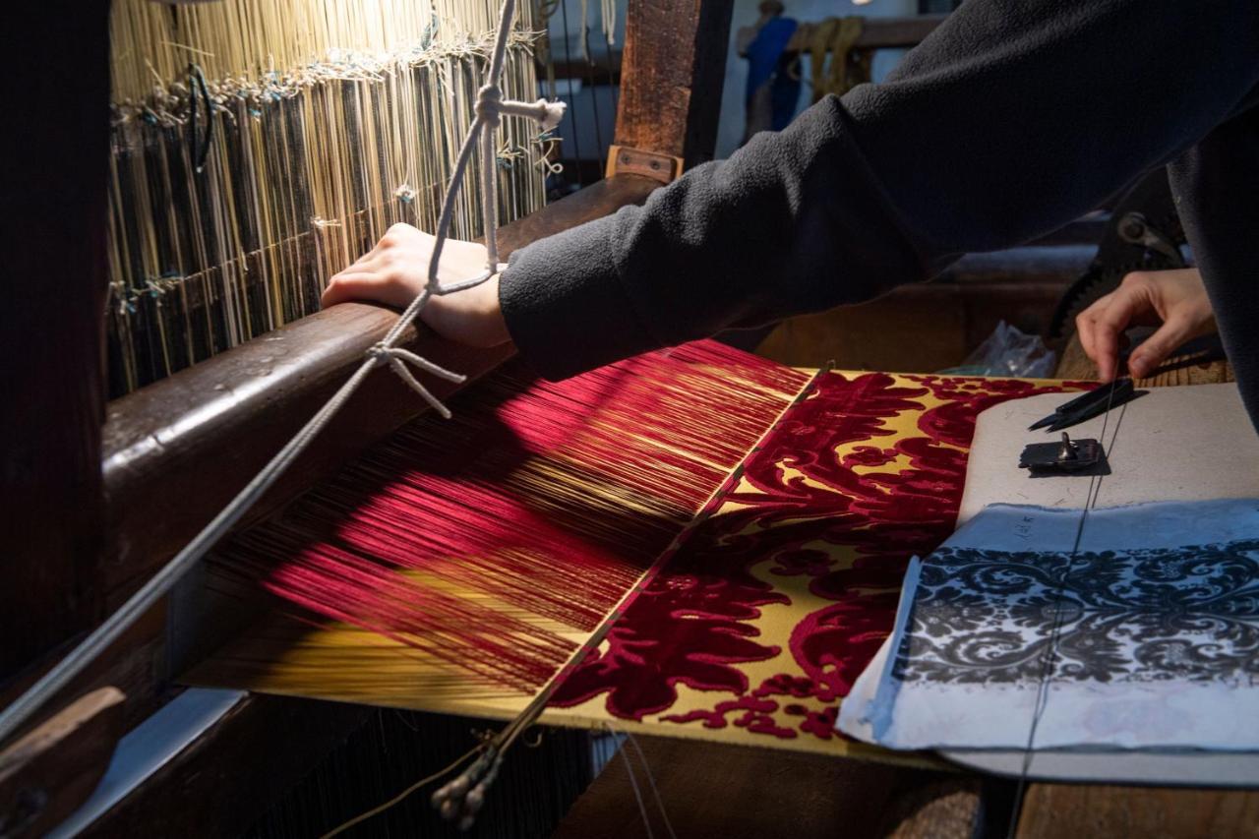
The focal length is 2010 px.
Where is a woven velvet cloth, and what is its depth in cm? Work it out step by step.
Position in the image: (692, 595)
Opposite edges: (189, 677), (1070, 387)
Span in pixels = sqrt((1070 - 189)**2 + (677 - 387)**2) = 928 px
Real span ~ 70.0 cm
Depth = focal length * real span / span in pixels = 2010 * 70.0 / 928 = 151.6 cm
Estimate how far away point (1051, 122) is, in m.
1.481
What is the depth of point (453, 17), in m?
1.892
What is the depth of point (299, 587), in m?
1.464
